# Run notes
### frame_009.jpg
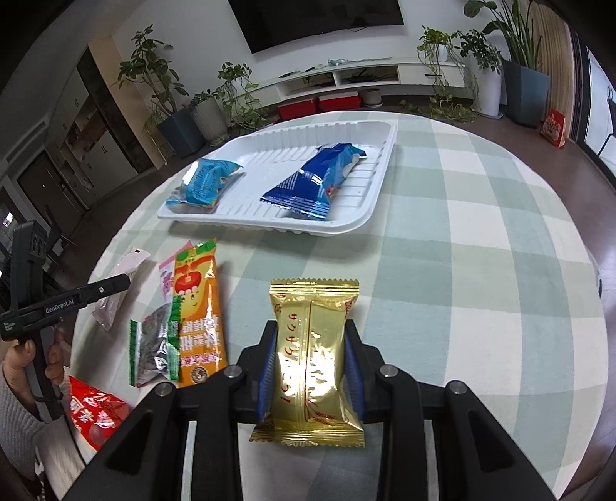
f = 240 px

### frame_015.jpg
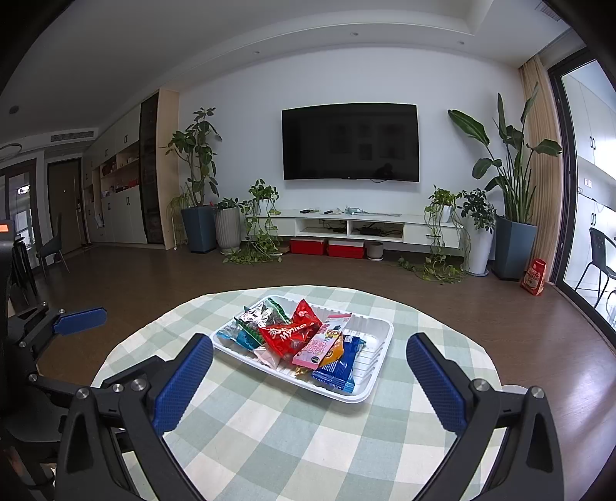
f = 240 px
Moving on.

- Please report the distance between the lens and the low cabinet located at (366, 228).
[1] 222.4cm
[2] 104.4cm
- [1]
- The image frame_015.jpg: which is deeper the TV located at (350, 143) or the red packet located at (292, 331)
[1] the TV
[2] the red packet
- [1]
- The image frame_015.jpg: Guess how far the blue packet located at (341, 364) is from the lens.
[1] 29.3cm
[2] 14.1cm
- [1]
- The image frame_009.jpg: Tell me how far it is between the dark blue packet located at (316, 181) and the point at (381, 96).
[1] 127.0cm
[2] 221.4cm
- [2]
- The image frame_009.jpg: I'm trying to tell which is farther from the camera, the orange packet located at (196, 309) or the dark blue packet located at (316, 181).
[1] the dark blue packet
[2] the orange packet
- [1]
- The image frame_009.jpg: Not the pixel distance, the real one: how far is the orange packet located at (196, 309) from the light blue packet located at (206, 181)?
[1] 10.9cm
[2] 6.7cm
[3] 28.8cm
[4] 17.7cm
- [4]
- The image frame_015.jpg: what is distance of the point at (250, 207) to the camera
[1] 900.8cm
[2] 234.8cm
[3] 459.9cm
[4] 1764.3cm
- [2]
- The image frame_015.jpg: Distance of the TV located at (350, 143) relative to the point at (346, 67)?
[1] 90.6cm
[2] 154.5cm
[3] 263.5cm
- [1]
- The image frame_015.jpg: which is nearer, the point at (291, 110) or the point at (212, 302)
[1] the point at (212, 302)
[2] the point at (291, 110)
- [1]
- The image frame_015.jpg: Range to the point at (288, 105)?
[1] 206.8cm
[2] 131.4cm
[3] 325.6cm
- [1]
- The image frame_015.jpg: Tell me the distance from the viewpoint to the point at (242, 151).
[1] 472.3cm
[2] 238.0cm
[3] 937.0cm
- [2]
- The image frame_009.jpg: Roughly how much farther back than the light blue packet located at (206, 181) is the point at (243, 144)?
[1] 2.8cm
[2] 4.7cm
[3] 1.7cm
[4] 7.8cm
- [4]
